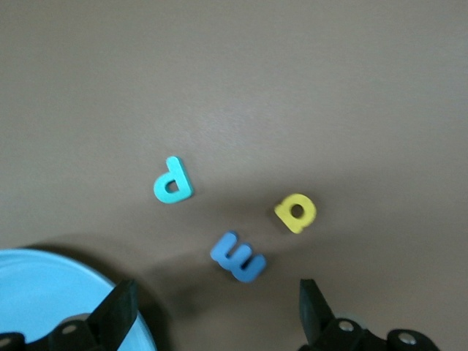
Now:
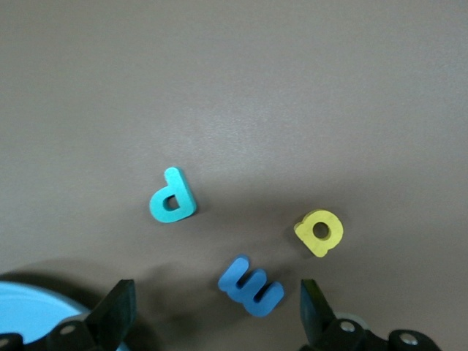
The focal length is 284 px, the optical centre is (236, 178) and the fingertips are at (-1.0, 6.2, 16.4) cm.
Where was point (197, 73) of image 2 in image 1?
[195, 76]
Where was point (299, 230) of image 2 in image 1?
[278, 211]
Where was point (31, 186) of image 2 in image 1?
[51, 171]
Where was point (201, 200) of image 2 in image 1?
[197, 185]
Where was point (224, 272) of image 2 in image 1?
[216, 245]
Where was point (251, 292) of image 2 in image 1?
[238, 262]
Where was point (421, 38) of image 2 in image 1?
[384, 50]
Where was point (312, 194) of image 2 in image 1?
[290, 181]
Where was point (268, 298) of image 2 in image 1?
[253, 267]
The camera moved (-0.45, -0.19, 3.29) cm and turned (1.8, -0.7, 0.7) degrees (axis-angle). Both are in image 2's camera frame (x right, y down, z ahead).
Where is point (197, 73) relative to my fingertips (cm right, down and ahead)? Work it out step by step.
Match in image 1: (195, 76)
Lens distortion: small
Corrected for the turn = (195, 76) rotated by (-1.8, 0.7, -0.7) degrees = (198, 87)
Disparity in y = 87 − 73 = 14 px
Pixels from centre = 87 − 178 = -91 px
Depth = (focal length × move down − pixels from centre × move ahead) / disparity = (284 × (-0.19) − (-91) × 3.29) / 14 = (-53.96 − (-299.39)) / 14 = 245.43 / 14 = 17.5 cm
Right of the camera = (x − centre x) × depth / focal length = (197 − 236) × 17.5 / 284 = -2.4 cm
Down from the camera = (y − centre y) × depth / focal length = (73 − 178) × 17.5 / 284 = -6.5 cm
From the fingertips = (right, down, depth) − fingertips = (-2.4, -6.5, 17.5) − (-1.0, 6.2, 16.4) = (-1.4, -12.7, 1.1) cm
Between the fingers? no
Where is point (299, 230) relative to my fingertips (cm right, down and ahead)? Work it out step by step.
Match in image 1: (278, 211)
Lens distortion: small
Corrected for the turn = (278, 211) rotated by (-1.8, 0.7, -0.7) degrees = (282, 220)
Disparity in x = 282 − 299 = -17 px
Pixels from centre = 282 − 236 = 46 px
Depth = (focal length × move right − pixels from centre × move ahead) / disparity = (284 × (-0.45) − 46 × 3.29) / (-17) = (-127.8 − 151.34) / (-17) = -279.14 / (-17) = 16.4 cm
Right of the camera = (x − centre x) × depth / focal length = (299 − 236) × 16.4 / 284 = 3.6 cm
Down from the camera = (y − centre y) × depth / focal length = (230 − 178) × 16.4 / 284 = 3.0 cm
From the fingertips = (right, down, depth) − fingertips = (3.6, 3.0, 16.4) − (-1.0, 6.2, 16.4) = (4.6, -3.2, 0.0) cm
Between the fingers? no
